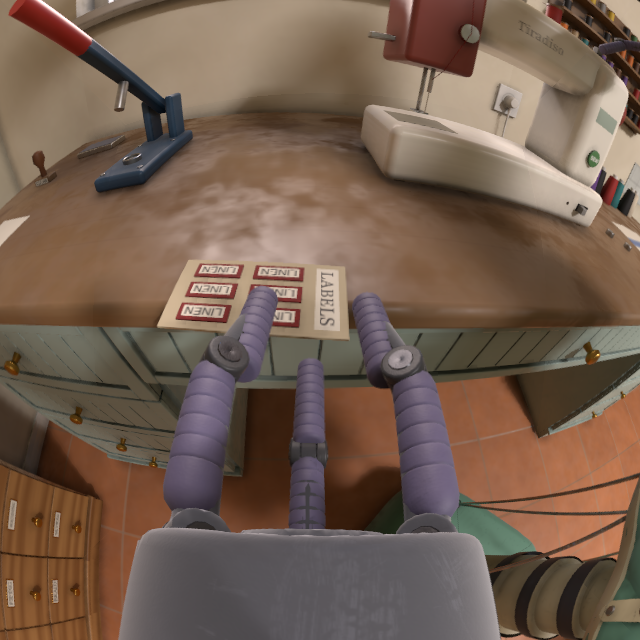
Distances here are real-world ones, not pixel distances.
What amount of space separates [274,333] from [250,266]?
0.058 metres

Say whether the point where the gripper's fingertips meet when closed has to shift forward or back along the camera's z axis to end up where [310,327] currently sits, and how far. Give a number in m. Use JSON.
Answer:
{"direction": "forward", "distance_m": 0.026}

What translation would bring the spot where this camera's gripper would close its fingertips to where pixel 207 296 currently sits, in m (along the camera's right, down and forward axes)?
(-0.064, -0.023, 0.033)

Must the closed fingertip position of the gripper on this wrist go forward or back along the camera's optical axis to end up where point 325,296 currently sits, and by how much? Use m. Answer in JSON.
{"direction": "forward", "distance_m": 0.041}

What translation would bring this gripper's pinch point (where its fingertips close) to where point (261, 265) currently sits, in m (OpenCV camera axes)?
(-0.035, -0.045, 0.054)

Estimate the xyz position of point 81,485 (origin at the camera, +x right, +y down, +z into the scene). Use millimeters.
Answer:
(-818, 568, 631)

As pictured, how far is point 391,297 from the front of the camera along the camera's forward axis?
178 millimetres

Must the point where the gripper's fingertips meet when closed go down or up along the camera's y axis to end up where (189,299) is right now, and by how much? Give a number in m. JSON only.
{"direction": "up", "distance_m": 0.022}

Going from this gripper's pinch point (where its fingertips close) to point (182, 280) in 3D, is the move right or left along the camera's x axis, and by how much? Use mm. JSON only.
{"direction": "left", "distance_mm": 86}

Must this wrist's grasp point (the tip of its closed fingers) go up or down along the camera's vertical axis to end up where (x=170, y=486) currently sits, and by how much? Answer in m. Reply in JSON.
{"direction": "down", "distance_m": 0.027}

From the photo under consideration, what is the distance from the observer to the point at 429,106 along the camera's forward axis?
0.562 m

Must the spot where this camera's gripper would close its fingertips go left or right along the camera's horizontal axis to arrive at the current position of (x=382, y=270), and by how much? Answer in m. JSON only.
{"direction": "right", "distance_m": 0.046}

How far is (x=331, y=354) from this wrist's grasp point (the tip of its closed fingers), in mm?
119

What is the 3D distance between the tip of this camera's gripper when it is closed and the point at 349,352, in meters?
0.121

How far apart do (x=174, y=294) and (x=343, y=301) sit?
0.344 ft

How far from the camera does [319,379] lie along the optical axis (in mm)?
140

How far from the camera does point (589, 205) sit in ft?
0.955

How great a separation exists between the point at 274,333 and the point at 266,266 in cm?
5.4

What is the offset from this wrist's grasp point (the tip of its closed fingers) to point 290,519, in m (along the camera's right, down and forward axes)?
(-0.008, 0.065, -0.041)

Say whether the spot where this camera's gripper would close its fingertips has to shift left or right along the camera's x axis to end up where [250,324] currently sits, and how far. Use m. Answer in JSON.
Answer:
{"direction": "left", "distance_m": 0.022}
